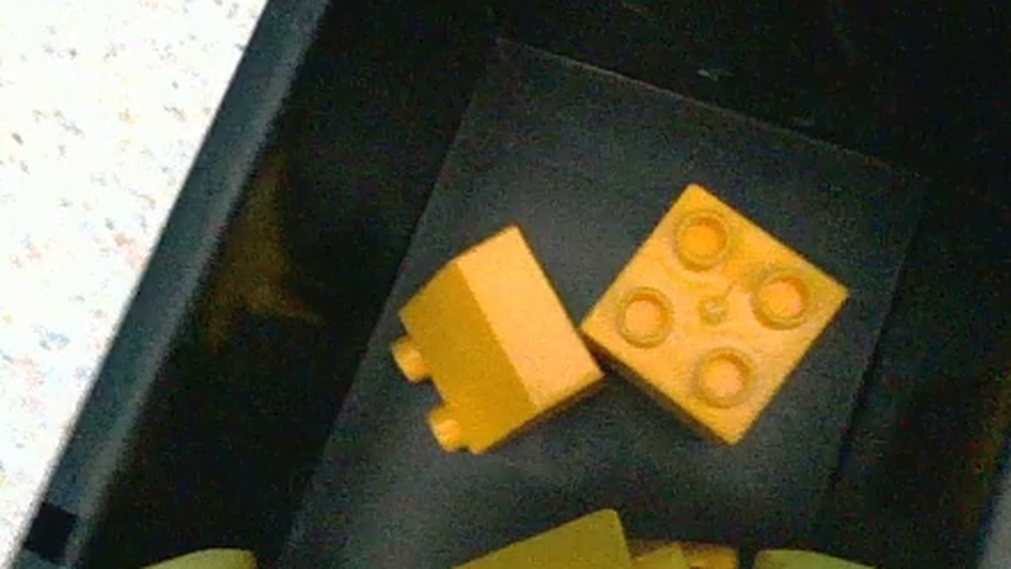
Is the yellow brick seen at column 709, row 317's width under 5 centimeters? yes
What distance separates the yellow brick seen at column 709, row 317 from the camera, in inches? 5.8 inches from the camera.
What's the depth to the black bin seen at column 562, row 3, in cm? It's roughly 17.4 centimeters from the lens.
